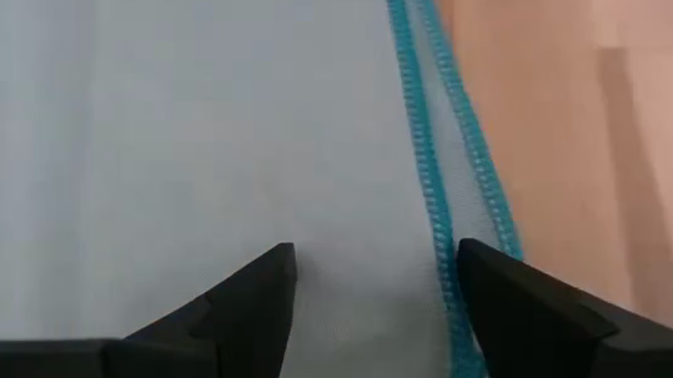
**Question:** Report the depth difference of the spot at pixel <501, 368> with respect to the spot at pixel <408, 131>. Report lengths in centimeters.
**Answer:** -2.9

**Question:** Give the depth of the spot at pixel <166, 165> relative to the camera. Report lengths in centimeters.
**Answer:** 11.3

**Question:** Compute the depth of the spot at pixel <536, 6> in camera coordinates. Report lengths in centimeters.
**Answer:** 11.4

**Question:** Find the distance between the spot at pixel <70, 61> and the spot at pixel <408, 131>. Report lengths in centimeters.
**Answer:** 10.4

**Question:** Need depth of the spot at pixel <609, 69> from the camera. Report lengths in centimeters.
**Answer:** 10.8

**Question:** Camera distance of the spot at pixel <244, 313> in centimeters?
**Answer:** 6.7

